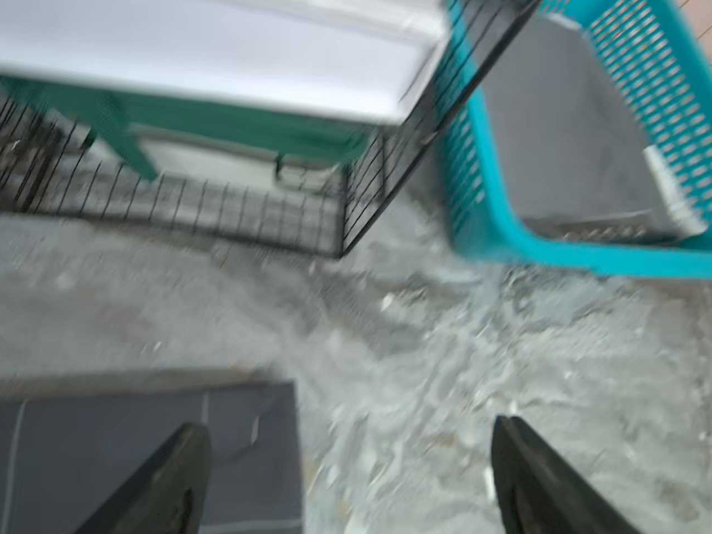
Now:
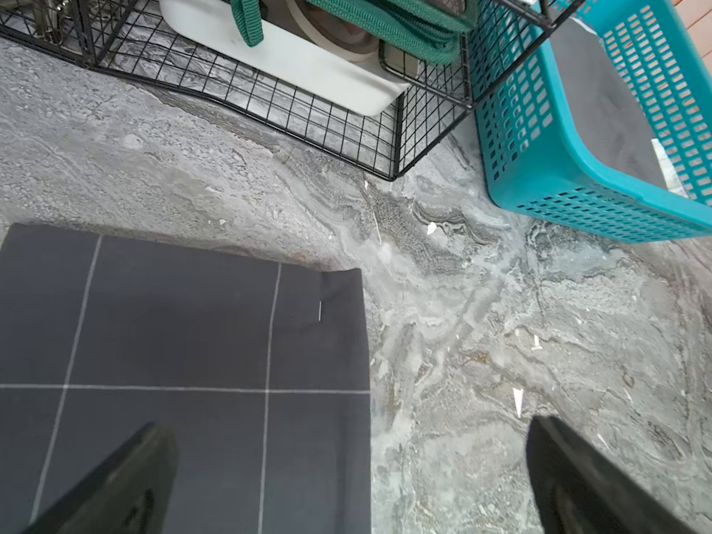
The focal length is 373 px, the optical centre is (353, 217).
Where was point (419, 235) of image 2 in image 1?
[372, 314]
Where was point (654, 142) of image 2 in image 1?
[649, 151]
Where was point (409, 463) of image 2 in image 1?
out of view
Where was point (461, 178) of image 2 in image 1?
[422, 234]
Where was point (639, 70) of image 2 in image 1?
[630, 64]
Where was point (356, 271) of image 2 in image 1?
[290, 383]
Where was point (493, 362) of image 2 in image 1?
[461, 443]
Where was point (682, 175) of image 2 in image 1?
[684, 187]
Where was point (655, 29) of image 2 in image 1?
[646, 13]
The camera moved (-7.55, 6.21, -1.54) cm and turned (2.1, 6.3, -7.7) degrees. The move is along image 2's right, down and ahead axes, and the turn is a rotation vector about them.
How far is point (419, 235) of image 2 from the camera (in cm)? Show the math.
Same point in image 1: (372, 314)
Lens distortion: small
With the camera's turn undone = (372, 314) rotated by (-2.1, -6.3, 7.7) degrees = (317, 328)
Disparity in x = 317 - 419 = -102 px
Pixels from centre = 317 - 353 = -36 px
Depth = (focal length × move right - pixels from centre × move ahead) / disparity = (373 × (-7.55) - (-36) × (-1.54)) / (-102) = (-2816.15 - 55.44) / (-102) = -2871.59 / (-102) = 28.2 cm
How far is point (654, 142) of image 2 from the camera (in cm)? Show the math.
Same point in image 1: (649, 151)
Lens distortion: small
With the camera's turn undone = (649, 151) rotated by (-2.1, -6.3, 7.7) degrees = (591, 204)
Disparity in x = 591 - 654 = -63 px
Pixels from centre = 591 - 353 = 238 px
Depth = (focal length × move right - pixels from centre × move ahead) / disparity = (373 × (-7.55) - 238 × (-1.54)) / (-63) = (-2816.15 - (-366.52)) / (-63) = -2449.63 / (-63) = 38.9 cm
